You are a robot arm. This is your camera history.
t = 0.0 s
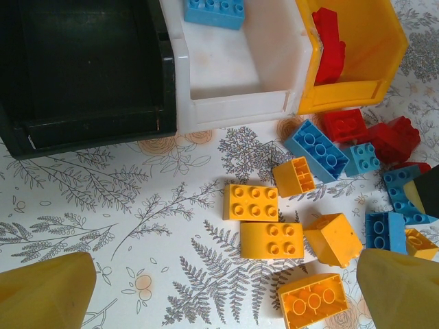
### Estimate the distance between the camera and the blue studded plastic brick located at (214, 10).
0.281 metres

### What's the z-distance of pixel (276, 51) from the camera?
0.260 metres

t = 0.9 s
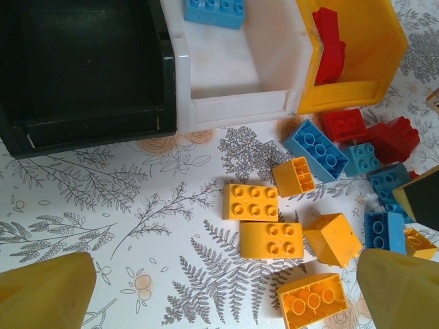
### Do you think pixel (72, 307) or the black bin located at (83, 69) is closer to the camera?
Pixel (72, 307)

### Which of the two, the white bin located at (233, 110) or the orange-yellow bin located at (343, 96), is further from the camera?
The orange-yellow bin

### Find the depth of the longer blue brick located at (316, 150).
0.272 metres

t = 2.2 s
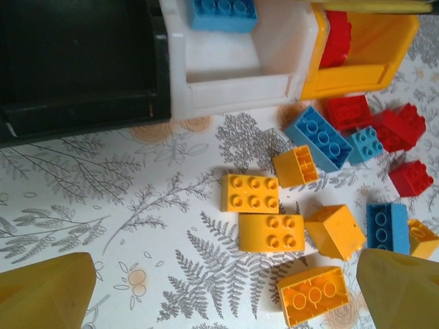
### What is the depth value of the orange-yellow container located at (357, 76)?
0.267 metres

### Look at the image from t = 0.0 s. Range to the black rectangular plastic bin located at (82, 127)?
0.195 metres

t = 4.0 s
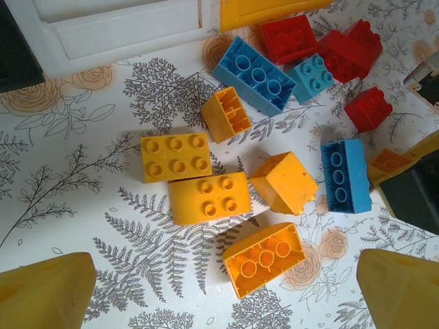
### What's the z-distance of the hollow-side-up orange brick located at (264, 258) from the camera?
0.205 metres

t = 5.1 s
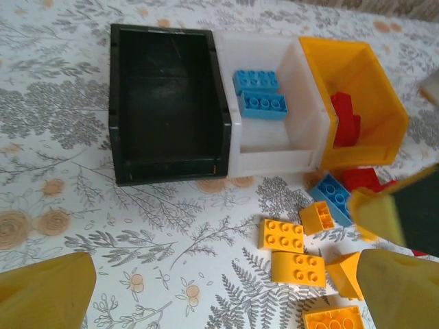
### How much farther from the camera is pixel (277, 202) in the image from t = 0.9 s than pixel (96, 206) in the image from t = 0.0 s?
0.049 metres

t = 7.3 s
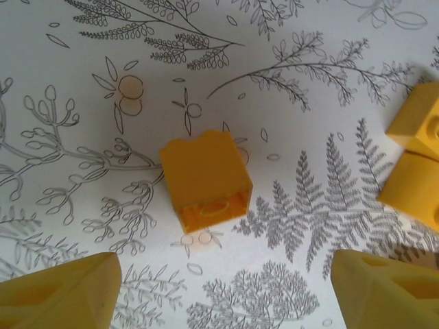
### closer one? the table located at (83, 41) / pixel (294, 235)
The table located at (83, 41)

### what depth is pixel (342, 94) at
0.138 metres

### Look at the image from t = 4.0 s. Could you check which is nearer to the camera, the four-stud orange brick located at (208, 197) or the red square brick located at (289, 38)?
The four-stud orange brick

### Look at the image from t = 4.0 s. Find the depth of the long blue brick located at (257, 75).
0.220 metres

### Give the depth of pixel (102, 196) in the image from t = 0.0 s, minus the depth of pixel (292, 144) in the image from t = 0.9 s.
-0.048 metres

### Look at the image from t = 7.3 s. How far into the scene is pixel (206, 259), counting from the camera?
0.138 metres

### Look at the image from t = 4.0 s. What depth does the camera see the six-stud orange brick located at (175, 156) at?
0.187 metres

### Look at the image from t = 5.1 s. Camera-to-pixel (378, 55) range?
0.524 metres

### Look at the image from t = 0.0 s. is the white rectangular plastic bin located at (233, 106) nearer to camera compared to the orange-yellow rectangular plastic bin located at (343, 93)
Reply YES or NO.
YES

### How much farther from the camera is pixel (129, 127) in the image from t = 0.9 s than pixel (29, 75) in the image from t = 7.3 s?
0.100 metres

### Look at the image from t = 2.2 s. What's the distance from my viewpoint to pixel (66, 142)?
0.212 metres

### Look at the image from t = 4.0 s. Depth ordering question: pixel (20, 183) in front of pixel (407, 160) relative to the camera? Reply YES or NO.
YES

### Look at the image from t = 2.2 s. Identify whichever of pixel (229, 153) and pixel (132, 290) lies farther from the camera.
Pixel (229, 153)

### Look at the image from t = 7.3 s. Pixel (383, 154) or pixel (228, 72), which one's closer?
Pixel (228, 72)

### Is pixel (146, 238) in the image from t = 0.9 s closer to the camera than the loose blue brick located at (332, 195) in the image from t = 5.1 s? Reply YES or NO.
YES

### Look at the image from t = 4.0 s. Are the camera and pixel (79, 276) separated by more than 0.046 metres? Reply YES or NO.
YES

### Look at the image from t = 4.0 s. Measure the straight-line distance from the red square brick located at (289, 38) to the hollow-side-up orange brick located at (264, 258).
0.184 metres

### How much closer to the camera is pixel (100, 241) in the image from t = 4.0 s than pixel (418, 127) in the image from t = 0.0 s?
0.173 metres

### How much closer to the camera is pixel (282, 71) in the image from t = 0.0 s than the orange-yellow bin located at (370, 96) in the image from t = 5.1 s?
0.127 metres

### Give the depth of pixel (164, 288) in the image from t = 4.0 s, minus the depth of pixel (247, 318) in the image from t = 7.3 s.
0.047 metres

